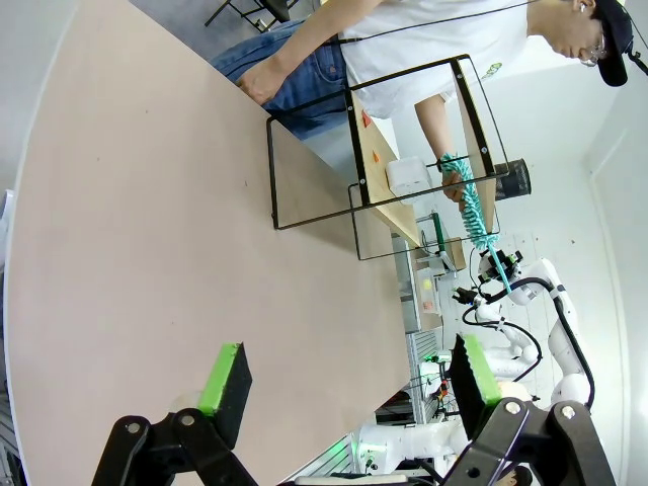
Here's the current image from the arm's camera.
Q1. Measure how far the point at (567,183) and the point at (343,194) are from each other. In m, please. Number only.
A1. 2.915

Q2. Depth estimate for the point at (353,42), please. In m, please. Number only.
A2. 0.685

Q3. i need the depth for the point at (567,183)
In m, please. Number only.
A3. 2.810

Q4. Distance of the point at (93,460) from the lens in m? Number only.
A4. 0.220

